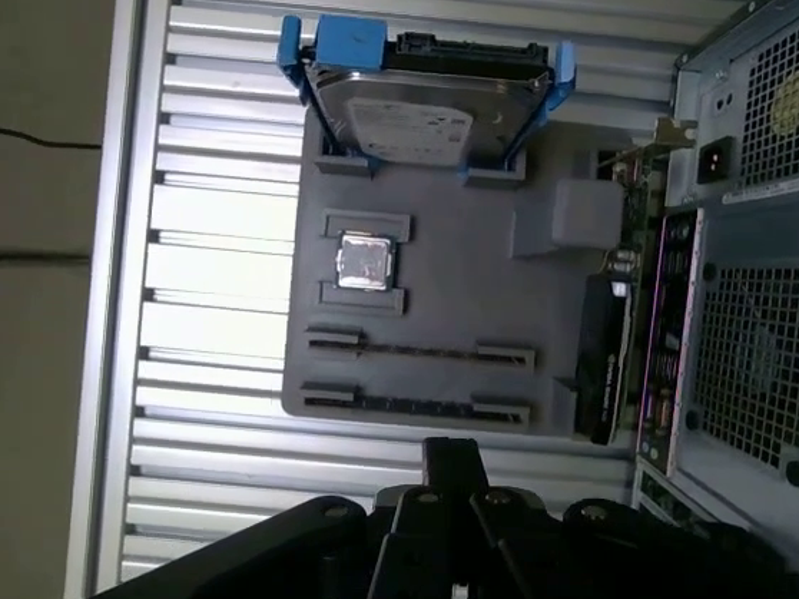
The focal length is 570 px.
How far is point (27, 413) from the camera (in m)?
1.15
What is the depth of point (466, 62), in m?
0.22
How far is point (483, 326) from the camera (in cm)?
37.0
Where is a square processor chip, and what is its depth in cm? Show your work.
Location: (362, 254)
Endpoints: (335, 259), (392, 263)
Span in pixels = sqrt((392 - 335)^2 + (263 - 259)^2) = 57 px
Physical span: about 3.6 cm
Depth = focal length * physical span / span in pixels = 570 * 3.6 / 57 = 36.0 cm
